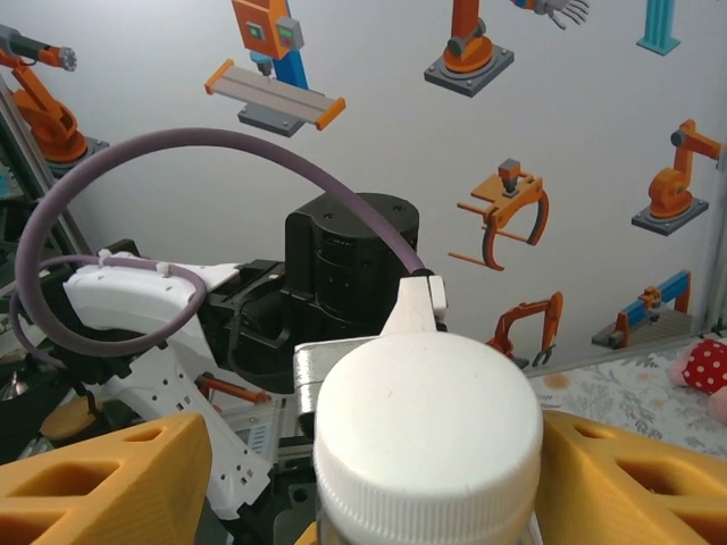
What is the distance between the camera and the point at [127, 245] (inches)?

16.7

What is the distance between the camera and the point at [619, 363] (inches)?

29.5

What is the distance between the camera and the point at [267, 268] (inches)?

12.6

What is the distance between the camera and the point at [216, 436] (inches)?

18.6

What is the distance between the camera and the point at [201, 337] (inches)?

12.3

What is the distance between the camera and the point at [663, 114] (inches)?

25.8

